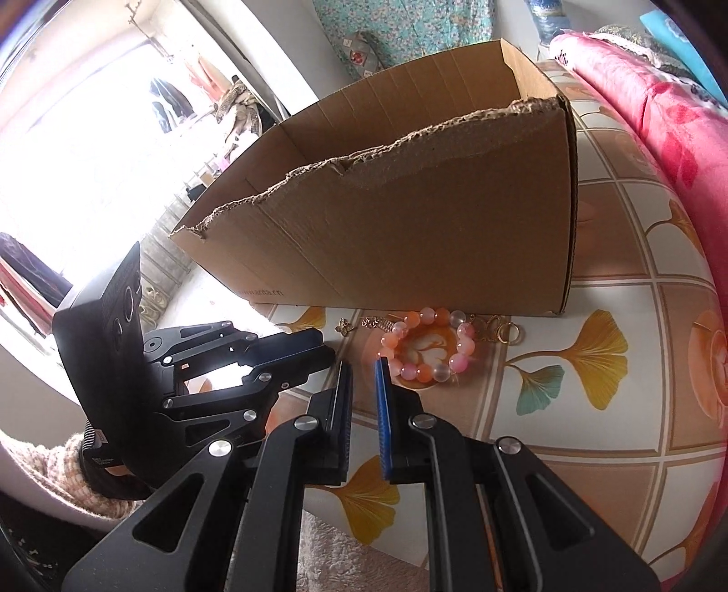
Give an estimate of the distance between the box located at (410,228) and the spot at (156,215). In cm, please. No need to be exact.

270cm

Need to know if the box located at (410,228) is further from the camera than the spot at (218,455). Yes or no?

Yes

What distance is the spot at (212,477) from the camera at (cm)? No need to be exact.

5cm

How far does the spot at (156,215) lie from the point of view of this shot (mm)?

1926mm

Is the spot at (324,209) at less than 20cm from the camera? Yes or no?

Yes

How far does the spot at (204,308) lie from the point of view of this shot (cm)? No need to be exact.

35cm

